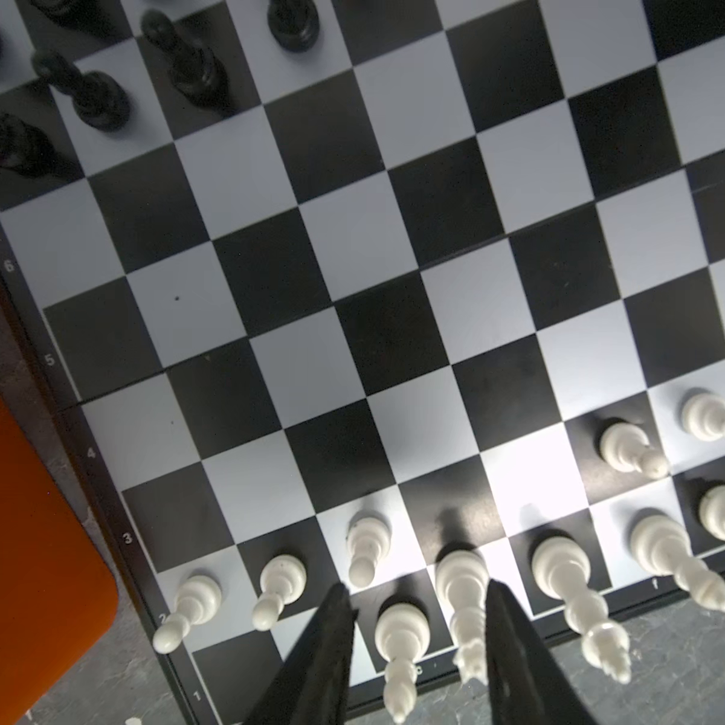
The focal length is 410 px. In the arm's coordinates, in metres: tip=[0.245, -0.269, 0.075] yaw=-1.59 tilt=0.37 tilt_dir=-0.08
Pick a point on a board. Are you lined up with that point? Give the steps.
Board: pixel (353, 288)
Going straight down, the gripper lands at: (413, 503)
Offset right in the picture ≈ -0.020 m
Offset up in the picture ≈ 0.072 m
Picture right, in the arm's axes = (cos(yaw), sin(yaw)) = (cos(-1.59), sin(-1.59)) = (-0.019, -1.000)
Picture up, in the arm's axes = (-sin(yaw), cos(yaw)) = (1.000, -0.019)
Move = offset right × picture right + offset up × picture up = -0.020 × (-0.019, -1.000) + 0.072 × (1.000, -0.019) = (0.072, 0.019) m
Goal = tip + move = (0.245, -0.269) + (0.072, 0.019) = (0.317, -0.250) m
Length of the move = √(0.072² + 0.019²) = 0.074 m
Lined up (within 0.02 m)? 0.074 ≥ 0.02, so no
